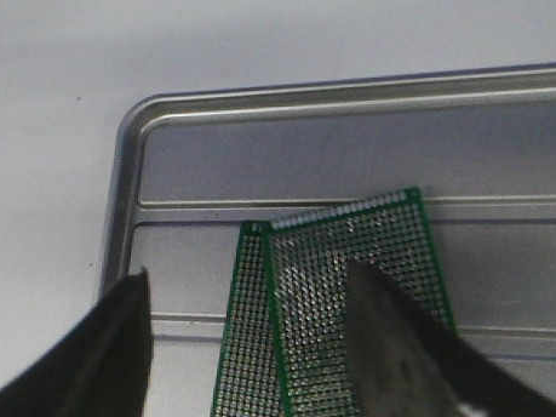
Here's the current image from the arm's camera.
**Question:** How far should you strafe to line up with the tray near (515, 152)?
**Answer:** Right: 0.097 meters.

**Question:** Estimate how much forward motion is left before the fingertips come level with the tray near (515, 152).
**Answer:** 0.106 meters.

